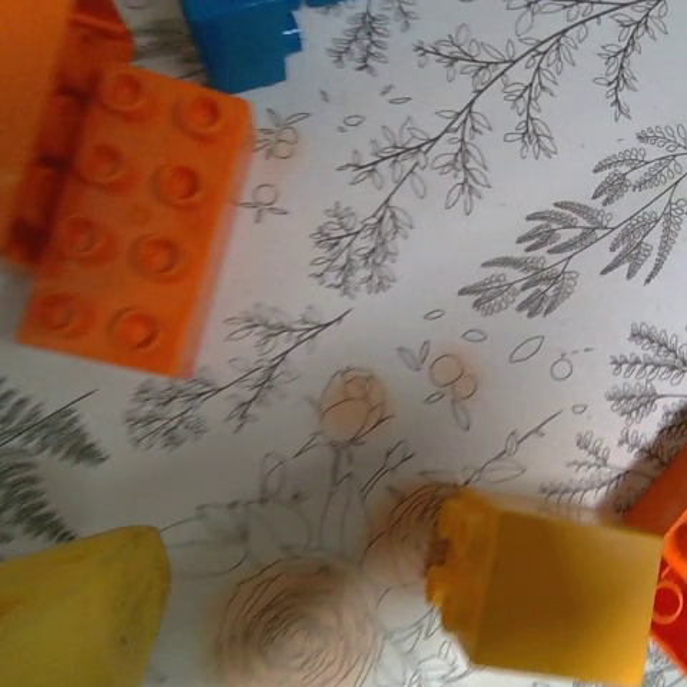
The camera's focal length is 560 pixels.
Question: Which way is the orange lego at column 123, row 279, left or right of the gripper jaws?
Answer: Left

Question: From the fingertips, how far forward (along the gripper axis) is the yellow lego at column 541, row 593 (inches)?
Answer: Around 0.4 in

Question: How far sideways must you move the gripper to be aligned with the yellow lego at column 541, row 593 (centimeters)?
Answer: Right: 2.4 cm

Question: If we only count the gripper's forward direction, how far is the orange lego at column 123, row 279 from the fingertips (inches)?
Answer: Around 1.5 in

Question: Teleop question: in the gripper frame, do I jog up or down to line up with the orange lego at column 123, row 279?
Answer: Up

